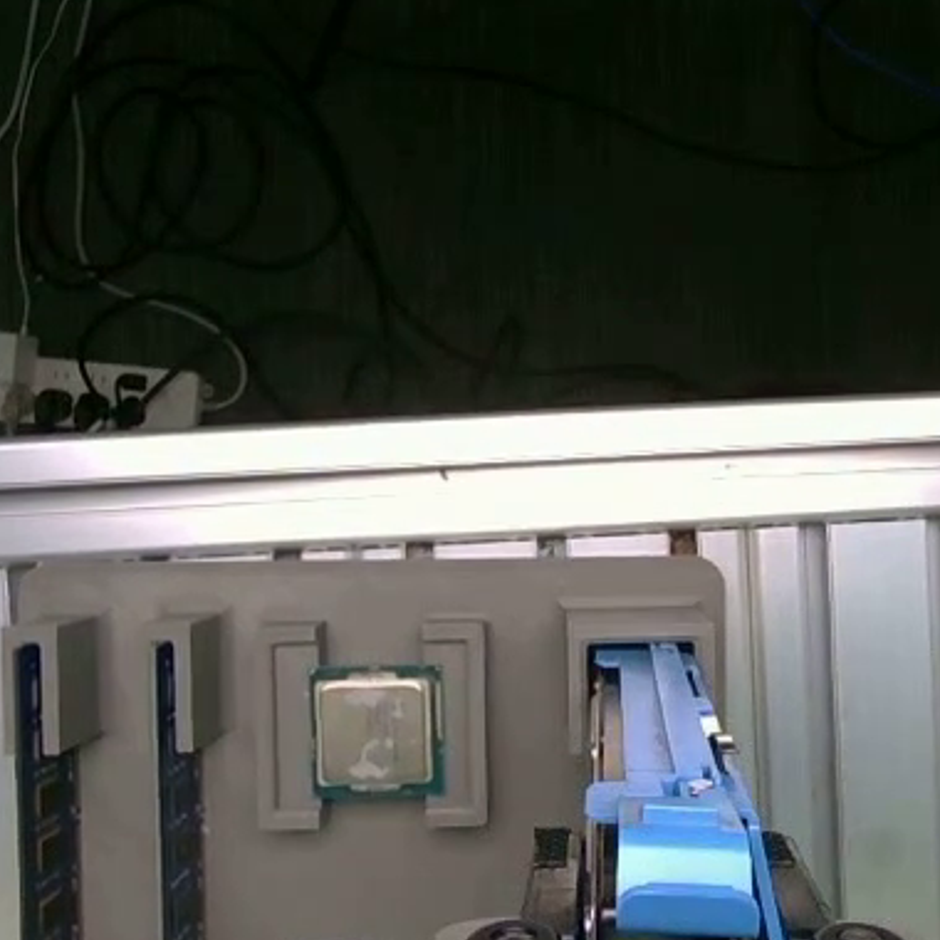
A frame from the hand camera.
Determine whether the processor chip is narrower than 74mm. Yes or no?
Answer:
Yes.
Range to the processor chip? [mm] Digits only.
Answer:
274
